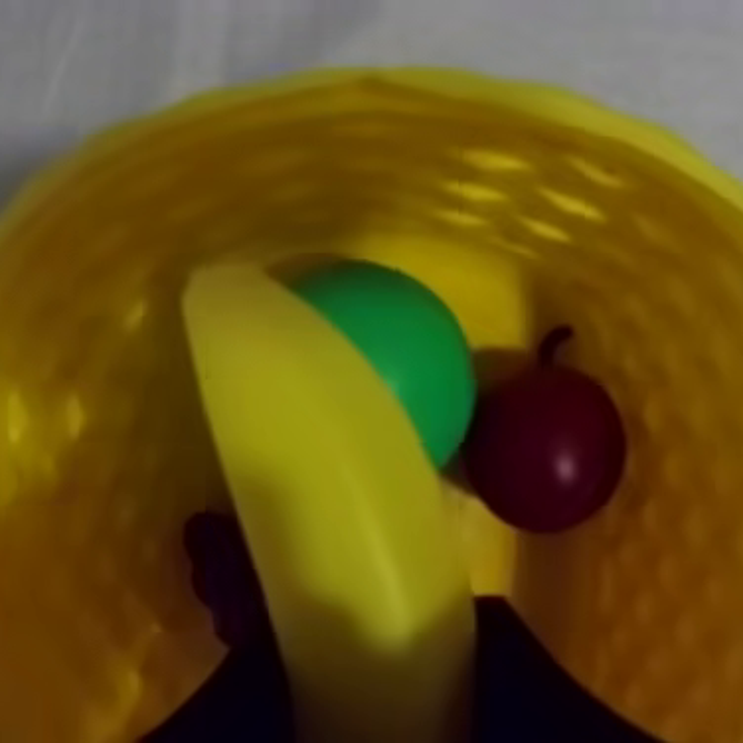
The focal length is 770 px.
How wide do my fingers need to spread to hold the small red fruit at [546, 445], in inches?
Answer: 1.9 inches.
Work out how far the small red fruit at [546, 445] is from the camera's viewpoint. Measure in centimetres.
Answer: 21.3 centimetres.
